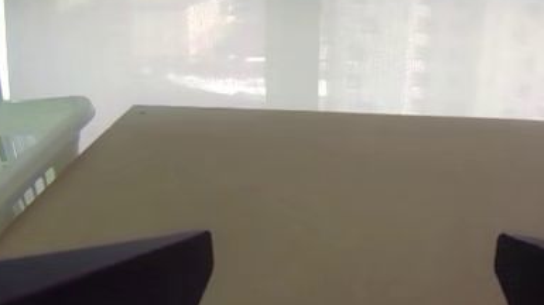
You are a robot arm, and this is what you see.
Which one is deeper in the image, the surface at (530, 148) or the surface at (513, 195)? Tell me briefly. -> I think the surface at (530, 148).
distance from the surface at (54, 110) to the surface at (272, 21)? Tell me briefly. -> About 368 mm.
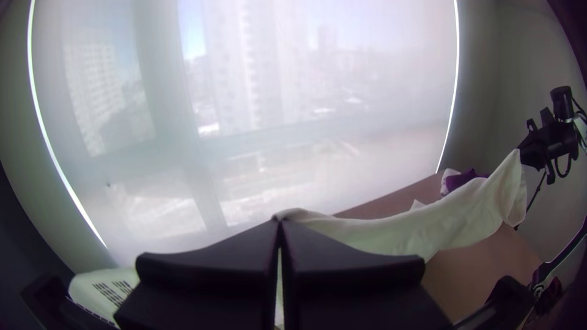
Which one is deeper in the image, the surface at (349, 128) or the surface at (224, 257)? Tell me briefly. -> I think the surface at (349, 128).
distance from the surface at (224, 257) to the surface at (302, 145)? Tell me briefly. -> About 717 mm.
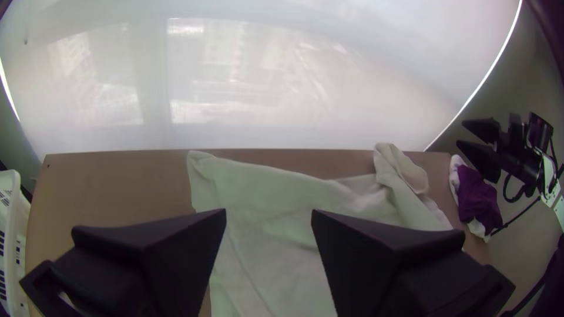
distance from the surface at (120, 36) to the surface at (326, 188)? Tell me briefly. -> About 511 mm.
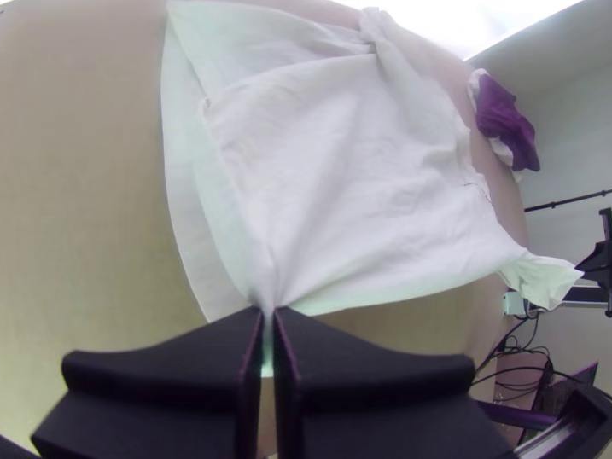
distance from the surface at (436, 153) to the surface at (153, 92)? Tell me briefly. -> About 400 mm.
